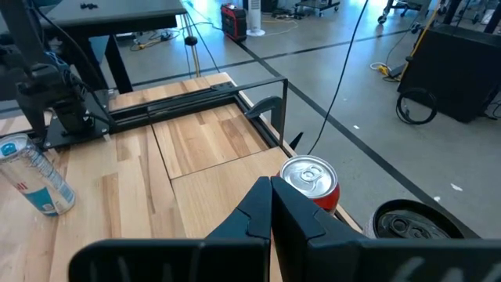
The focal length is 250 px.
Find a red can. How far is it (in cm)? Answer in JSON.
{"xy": [307, 171], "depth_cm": 24.8}
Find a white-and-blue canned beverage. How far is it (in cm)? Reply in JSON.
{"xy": [28, 171], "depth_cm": 36.3}
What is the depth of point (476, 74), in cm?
173.5
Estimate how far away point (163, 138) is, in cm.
56.1
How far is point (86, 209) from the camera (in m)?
0.421
